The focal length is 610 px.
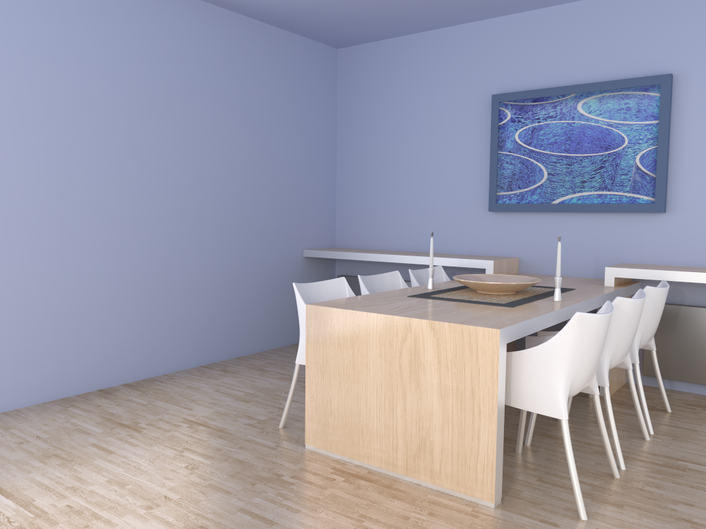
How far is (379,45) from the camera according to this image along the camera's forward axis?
5.41 m

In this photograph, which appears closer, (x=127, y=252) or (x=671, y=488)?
(x=671, y=488)

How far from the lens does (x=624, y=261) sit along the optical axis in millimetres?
4274

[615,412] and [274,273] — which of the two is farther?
[274,273]

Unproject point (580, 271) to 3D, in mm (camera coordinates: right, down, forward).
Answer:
(1658, 53, 4464)

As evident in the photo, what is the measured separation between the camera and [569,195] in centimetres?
441

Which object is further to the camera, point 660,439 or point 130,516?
point 660,439

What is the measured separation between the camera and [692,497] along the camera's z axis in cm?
254

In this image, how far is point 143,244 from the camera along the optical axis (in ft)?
13.7

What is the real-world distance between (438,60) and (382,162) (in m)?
0.98

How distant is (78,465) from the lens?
2779 mm

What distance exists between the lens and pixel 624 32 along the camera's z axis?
4.19 m

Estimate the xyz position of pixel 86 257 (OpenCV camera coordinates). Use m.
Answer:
(-1.68, -0.05, 3.86)

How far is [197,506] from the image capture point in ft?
7.90

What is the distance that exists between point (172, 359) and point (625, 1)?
13.2 ft

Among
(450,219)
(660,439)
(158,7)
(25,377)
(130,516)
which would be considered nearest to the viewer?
(130,516)

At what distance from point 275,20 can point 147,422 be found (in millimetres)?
3238

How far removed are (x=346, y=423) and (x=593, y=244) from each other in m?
2.50

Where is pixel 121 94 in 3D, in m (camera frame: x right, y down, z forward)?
(-1.51, -1.11, 3.98)

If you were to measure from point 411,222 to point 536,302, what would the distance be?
2312mm

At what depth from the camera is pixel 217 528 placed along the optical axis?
2240 mm

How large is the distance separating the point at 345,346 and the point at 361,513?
0.75 metres

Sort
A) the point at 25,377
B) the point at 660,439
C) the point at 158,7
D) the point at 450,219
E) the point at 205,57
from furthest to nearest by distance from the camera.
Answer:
the point at 450,219, the point at 205,57, the point at 158,7, the point at 25,377, the point at 660,439
